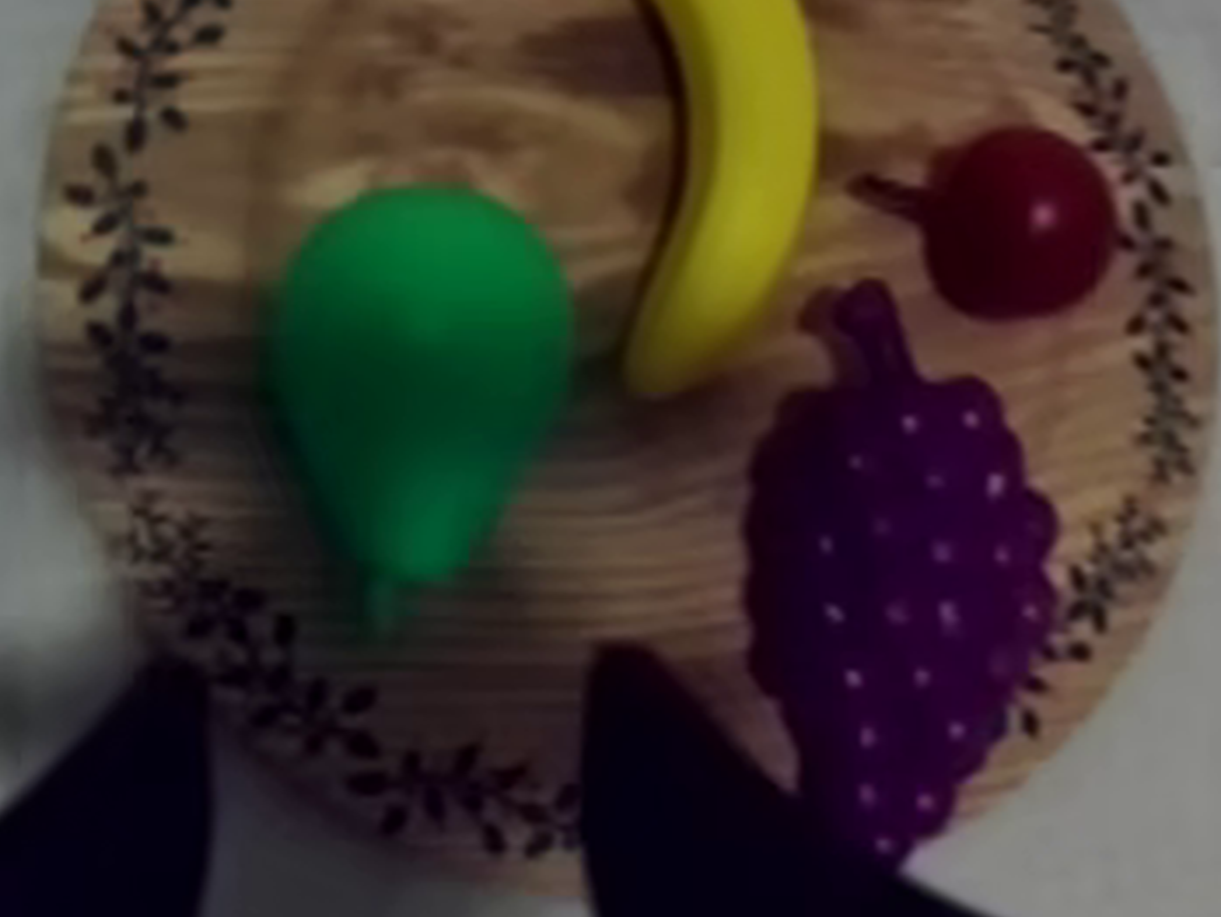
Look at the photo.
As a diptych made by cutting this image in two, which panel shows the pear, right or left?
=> left
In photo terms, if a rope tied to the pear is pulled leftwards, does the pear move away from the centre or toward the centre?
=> away from the centre
